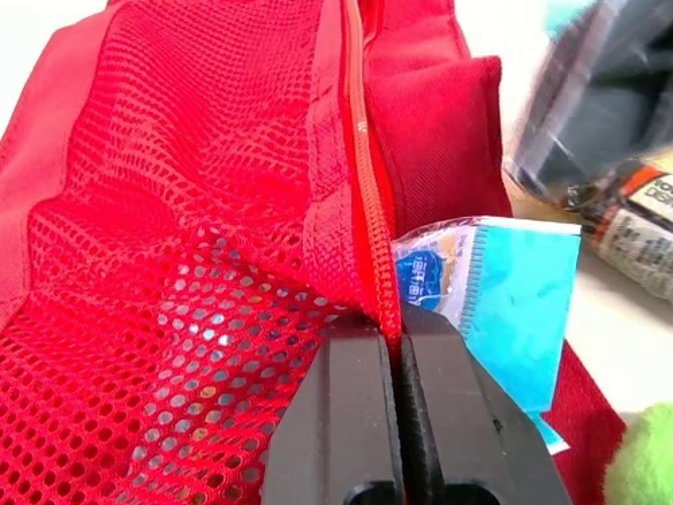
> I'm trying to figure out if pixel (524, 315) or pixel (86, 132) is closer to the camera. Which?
pixel (524, 315)
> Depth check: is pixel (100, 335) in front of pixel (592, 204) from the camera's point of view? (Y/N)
Y
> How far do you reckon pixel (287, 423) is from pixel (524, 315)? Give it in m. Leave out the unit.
0.06
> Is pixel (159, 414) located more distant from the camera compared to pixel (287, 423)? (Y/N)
Y
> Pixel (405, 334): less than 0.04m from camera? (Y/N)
N
